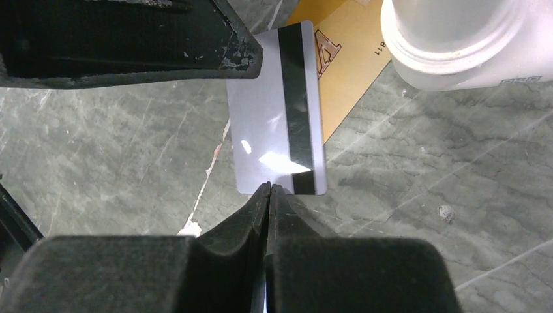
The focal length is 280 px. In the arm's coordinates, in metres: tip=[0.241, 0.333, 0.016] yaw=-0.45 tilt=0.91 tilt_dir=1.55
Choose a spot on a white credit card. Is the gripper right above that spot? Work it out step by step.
White credit card: at (273, 100)
Going straight down, the gripper lands at: (276, 188)
Gap right in the picture ≈ -0.001 m
Gap up in the picture ≈ 0.047 m
Picture right, in the arm's axes = (cos(yaw), sin(yaw)) = (cos(-0.45), sin(-0.45)) = (0.900, -0.435)
Picture up, in the arm's axes = (-sin(yaw), cos(yaw)) = (0.435, 0.900)
Move = gap right · picture right + gap up · picture up = -0.001 · (0.900, -0.435) + 0.047 · (0.435, 0.900) = (0.020, 0.043) m
New position = tip + move = (0.241, 0.333) + (0.020, 0.043) = (0.261, 0.376) m
Length of the move = √(0.020² + 0.043²) = 0.047 m
Lined up (within 0.02 m)? 0.047 ≥ 0.02, so no
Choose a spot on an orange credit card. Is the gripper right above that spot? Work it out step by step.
Orange credit card: at (352, 55)
Going straight down, the gripper lands at: (276, 188)
Gap right in the picture ≈ 0.040 m
Gap up in the picture ≈ 0.066 m
Picture right, in the arm's axes = (cos(yaw), sin(yaw)) = (cos(-0.45), sin(-0.45)) = (0.900, -0.435)
Picture up, in the arm's axes = (-sin(yaw), cos(yaw)) = (0.435, 0.900)
Move = gap right · picture right + gap up · picture up = 0.040 · (0.900, -0.435) + 0.066 · (0.435, 0.900) = (0.065, 0.042) m
New position = tip + move = (0.241, 0.333) + (0.065, 0.042) = (0.306, 0.375) m
Length of the move = √(0.065² + 0.042²) = 0.077 m
Lined up (within 0.02 m)? 0.077 ≥ 0.02, so no
